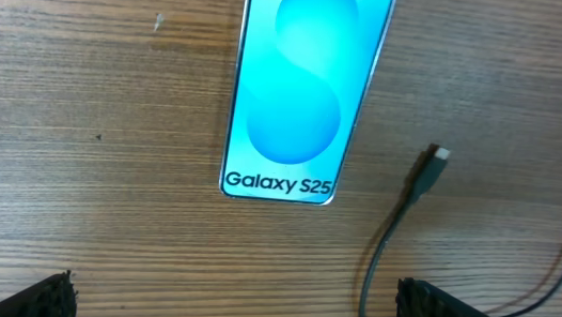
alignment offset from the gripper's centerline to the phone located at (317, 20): Right 4 cm, then up 6 cm.
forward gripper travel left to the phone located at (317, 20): 11 cm.
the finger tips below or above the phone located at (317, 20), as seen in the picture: Below.
